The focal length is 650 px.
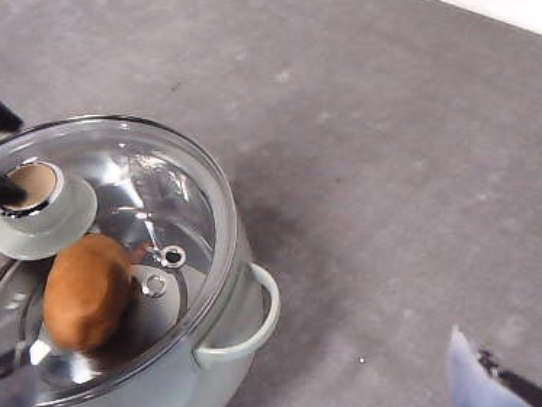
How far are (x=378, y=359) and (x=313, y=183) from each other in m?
0.190

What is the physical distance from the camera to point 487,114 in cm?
65.6

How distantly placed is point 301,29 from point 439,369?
443 millimetres

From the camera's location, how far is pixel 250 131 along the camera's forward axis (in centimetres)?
68.0

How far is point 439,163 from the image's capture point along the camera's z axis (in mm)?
624

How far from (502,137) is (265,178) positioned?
0.745 feet

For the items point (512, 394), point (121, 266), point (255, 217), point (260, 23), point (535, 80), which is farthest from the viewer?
point (260, 23)

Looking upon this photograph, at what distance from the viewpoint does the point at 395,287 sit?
544 millimetres

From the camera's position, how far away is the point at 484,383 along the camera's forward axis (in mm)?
112

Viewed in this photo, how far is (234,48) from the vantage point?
2.525 ft

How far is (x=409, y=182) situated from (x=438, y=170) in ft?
0.098

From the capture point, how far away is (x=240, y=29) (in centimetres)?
79.1

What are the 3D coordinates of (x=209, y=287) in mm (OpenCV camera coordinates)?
(-38, 53, 409)

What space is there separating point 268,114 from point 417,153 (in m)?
0.161

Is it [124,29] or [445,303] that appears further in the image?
[124,29]

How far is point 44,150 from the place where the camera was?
0.499 meters

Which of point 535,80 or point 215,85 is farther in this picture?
point 215,85

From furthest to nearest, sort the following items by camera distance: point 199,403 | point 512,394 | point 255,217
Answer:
point 255,217 > point 199,403 > point 512,394

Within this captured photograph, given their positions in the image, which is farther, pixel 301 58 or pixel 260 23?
pixel 260 23

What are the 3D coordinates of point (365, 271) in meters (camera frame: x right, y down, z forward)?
(0.080, 0.058, 0.557)

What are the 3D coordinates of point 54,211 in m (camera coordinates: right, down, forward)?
(-0.132, 0.005, 0.397)

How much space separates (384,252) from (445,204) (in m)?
0.076

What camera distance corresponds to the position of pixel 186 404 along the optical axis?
1.391 feet
